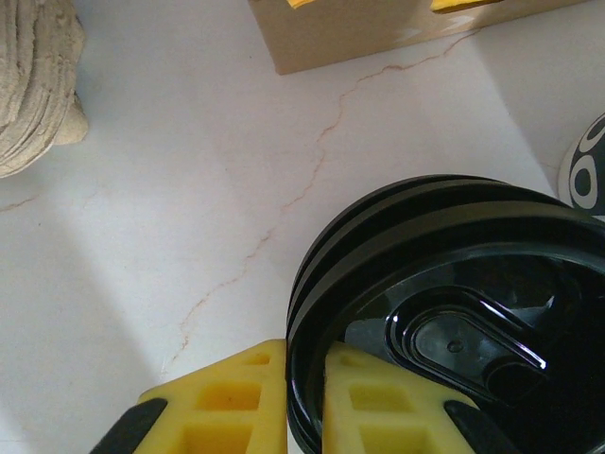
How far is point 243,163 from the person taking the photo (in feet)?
0.574

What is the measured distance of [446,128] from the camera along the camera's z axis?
0.537 feet

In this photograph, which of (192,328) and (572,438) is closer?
(572,438)

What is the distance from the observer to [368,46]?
0.517 ft

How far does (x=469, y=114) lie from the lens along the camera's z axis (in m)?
0.163

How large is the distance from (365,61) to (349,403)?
15.0 centimetres

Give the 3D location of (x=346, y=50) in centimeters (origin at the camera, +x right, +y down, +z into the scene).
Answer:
(2.0, -7.6, 15.8)

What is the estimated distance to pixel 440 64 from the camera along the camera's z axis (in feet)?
0.538

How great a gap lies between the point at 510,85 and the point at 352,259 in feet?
0.446

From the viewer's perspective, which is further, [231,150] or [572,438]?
[231,150]

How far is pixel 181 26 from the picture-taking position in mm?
179

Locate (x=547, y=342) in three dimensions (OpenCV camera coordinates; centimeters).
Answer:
(6.4, 3.0, 9.6)

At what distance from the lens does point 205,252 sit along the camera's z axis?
0.177 m

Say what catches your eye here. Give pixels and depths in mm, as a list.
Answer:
- round black plastic lid [454,312]: 95 mm

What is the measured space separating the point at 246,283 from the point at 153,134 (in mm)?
85

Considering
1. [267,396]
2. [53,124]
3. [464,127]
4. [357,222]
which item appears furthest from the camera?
[464,127]

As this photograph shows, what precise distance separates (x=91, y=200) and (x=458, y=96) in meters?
0.181

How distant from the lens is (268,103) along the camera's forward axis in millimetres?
173
